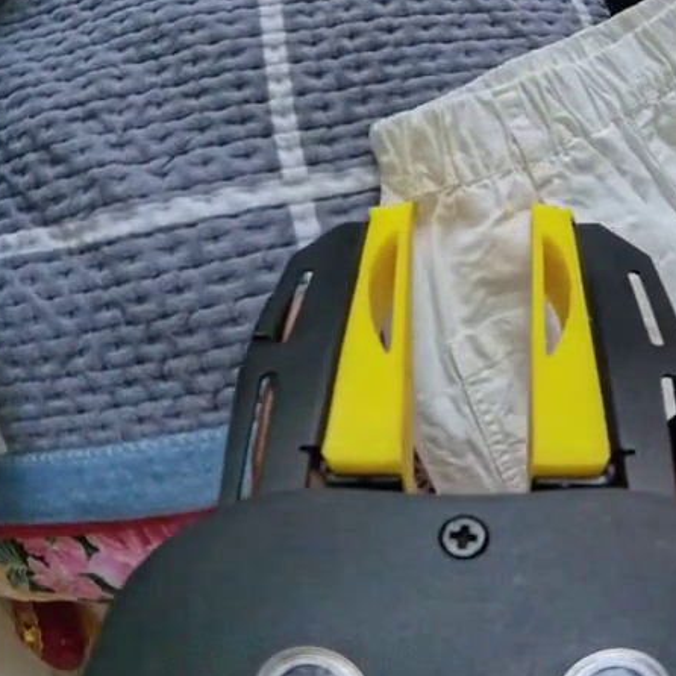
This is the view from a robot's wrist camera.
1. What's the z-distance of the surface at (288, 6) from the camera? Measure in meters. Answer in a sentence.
Seen from the camera, the surface at (288, 6) lies at a depth of 0.156 m.
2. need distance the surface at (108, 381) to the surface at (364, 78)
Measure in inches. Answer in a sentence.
The segment joining the surface at (108, 381) and the surface at (364, 78) has a length of 6.7 in.
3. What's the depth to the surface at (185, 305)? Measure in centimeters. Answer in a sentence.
The range from the camera to the surface at (185, 305) is 16.8 cm.
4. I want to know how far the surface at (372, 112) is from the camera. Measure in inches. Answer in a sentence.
The surface at (372, 112) sits 6.5 in from the camera.
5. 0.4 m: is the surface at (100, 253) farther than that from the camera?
no
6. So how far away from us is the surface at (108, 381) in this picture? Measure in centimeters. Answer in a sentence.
Relative to the camera, the surface at (108, 381) sits at a depth of 17.5 cm.
